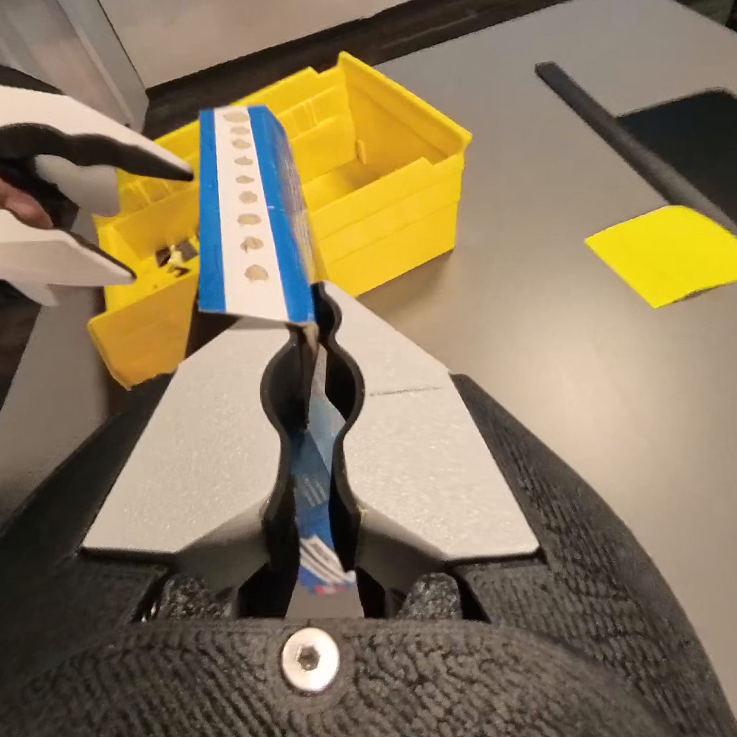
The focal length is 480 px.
* **nearer the camera, the surface at (185,13) or the surface at (14,286):** surface at (14,286)
* **depth at the surface at (391,611) (cm):** 25.8
* **camera distance difference the surface at (305,487) vs the surface at (344,647) (cm):** 8.7
* **sensor-to-surface at (325,168) distance (cm):** 49.6
* **the surface at (578,367) range from camera (cm):** 32.5
* **d(the surface at (391,611), the surface at (344,647)) (cm):** 22.4
